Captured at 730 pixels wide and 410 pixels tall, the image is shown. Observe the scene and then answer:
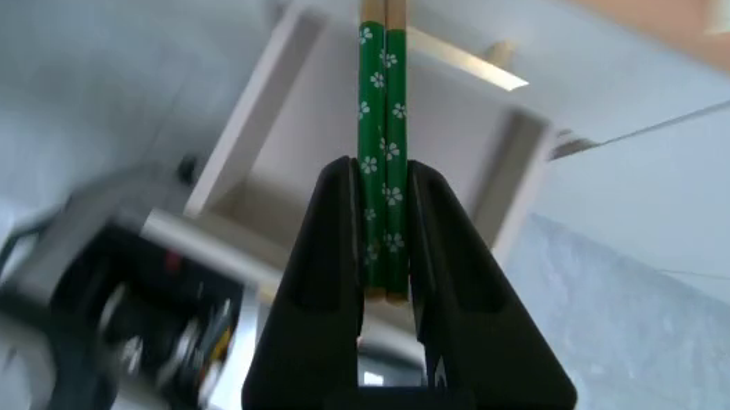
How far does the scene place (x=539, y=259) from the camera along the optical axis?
1.10 meters

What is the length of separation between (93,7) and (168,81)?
0.854 feet

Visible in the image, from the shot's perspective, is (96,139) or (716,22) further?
(96,139)

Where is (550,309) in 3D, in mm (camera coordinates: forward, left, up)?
(1112, -442, -249)

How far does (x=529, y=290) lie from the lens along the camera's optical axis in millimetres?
1109

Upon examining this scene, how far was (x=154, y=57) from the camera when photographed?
1061 millimetres

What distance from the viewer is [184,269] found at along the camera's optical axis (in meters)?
0.90

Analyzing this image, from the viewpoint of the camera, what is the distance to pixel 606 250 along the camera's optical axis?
3.615 feet

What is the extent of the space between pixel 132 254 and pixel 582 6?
2.809ft

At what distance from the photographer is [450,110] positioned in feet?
2.19

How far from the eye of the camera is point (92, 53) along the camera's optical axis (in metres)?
1.06

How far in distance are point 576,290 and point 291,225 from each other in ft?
2.55

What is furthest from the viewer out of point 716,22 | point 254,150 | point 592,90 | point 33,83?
point 33,83

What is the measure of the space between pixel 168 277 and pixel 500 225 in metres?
0.66

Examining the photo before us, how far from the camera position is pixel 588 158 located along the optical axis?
596 mm

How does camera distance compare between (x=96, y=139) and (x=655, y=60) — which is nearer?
(x=655, y=60)

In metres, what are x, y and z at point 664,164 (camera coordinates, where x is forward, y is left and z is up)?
(0.513, -0.332, 0.046)
